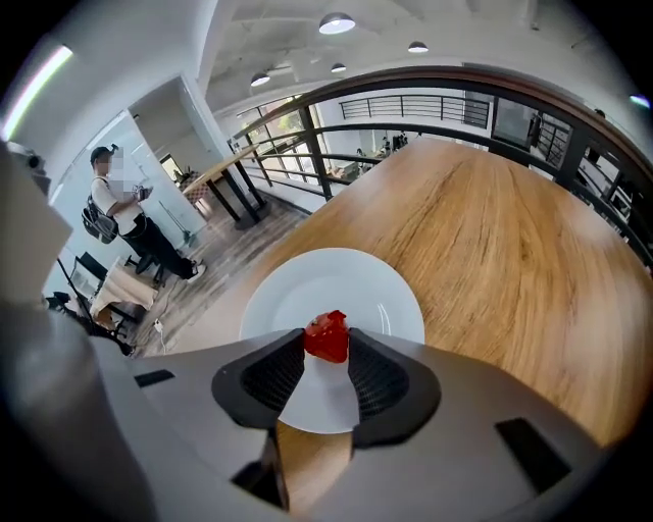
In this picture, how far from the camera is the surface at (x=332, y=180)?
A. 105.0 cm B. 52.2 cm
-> A. 105.0 cm
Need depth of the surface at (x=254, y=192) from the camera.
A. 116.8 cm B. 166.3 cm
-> B. 166.3 cm
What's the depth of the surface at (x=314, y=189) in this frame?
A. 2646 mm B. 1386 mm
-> B. 1386 mm
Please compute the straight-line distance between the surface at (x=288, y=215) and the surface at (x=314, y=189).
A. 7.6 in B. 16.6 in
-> B. 16.6 in
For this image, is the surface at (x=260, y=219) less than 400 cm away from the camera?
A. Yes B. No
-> A. Yes
